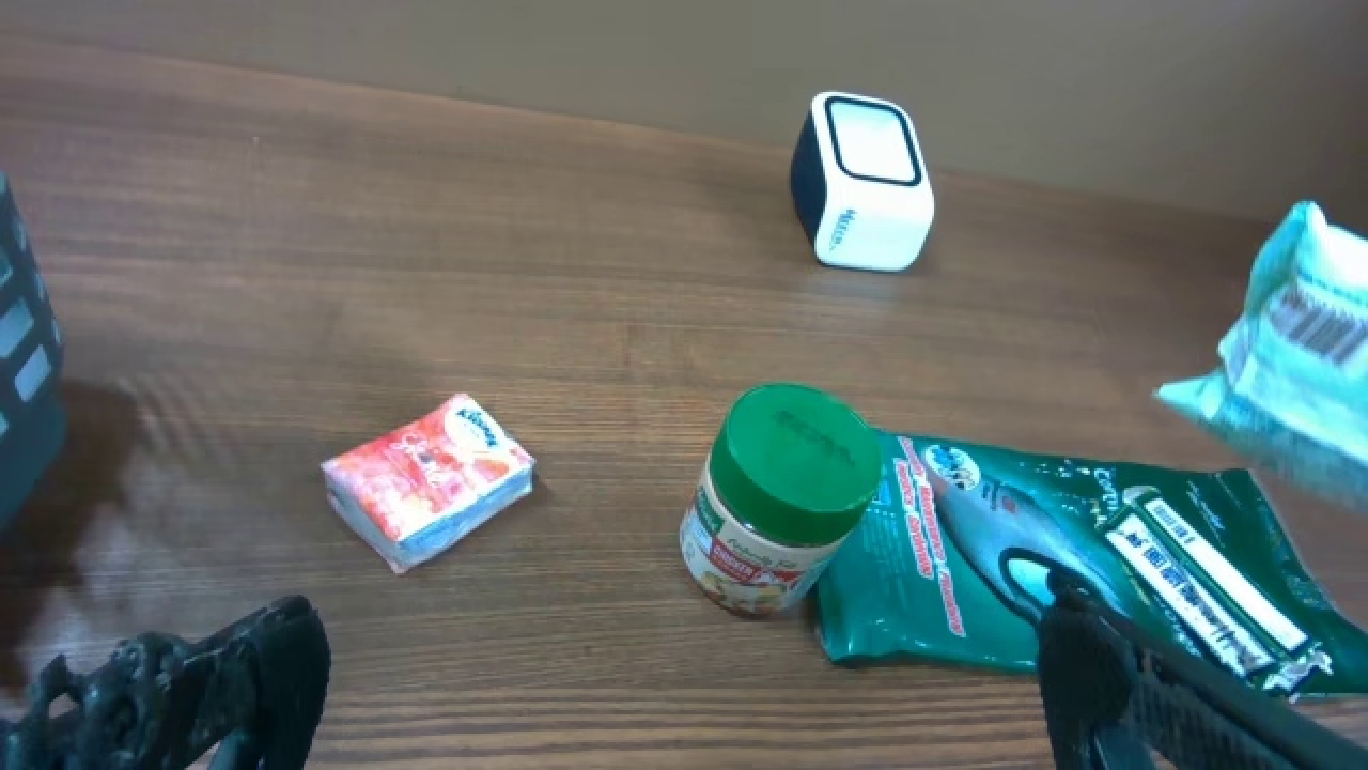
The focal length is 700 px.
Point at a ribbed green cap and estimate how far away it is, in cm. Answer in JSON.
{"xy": [796, 450], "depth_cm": 27.1}
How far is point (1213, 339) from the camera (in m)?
0.584
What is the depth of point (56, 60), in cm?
49.3
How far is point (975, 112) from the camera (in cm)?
65.7
